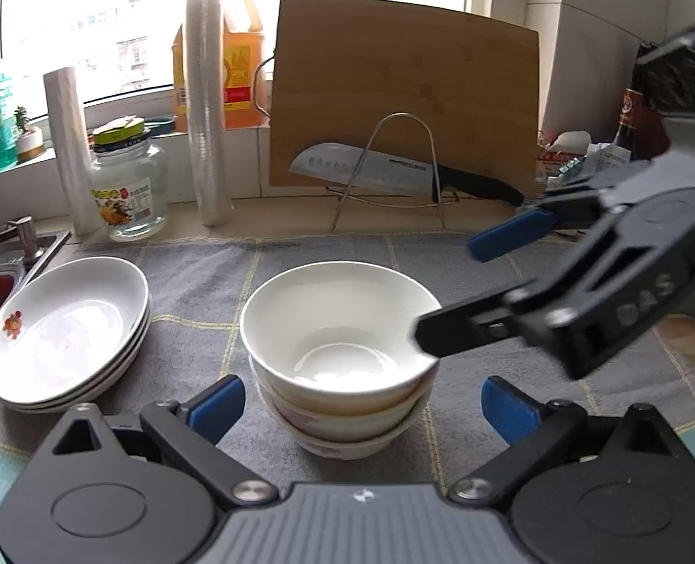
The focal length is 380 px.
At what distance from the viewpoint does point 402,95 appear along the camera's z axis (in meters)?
0.413

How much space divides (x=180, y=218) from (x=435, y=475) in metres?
0.451

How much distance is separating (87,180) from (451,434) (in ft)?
1.747

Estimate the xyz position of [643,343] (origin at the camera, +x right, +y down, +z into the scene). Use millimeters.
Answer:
(312, 64, 305)

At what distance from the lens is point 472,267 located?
0.408 metres

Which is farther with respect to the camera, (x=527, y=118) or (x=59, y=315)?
(x=527, y=118)

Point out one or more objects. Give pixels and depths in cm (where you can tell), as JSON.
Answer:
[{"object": "film roll", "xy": [208, 107]}, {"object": "oil bottle", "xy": [236, 62], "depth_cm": 42.7}, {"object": "grey cloth", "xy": [206, 300], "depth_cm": 34.2}, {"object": "bamboo cutting board", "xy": [403, 92], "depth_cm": 41.2}, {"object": "knife", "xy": [368, 171], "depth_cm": 43.2}, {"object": "glass jar", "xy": [127, 188]}]

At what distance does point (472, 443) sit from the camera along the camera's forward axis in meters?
0.233

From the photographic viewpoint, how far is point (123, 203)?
0.401 m

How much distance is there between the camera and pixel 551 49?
17.12 inches

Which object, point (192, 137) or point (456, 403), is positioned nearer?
point (456, 403)

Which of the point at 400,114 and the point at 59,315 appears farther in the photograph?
the point at 400,114

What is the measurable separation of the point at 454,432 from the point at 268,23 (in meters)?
0.533

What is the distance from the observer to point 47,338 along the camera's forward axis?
0.865 feet

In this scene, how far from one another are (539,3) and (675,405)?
0.606 m

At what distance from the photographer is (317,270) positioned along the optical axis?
0.238 metres

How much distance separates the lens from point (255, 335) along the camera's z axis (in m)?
0.196

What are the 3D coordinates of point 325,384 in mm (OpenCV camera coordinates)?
(-13, 60, 217)
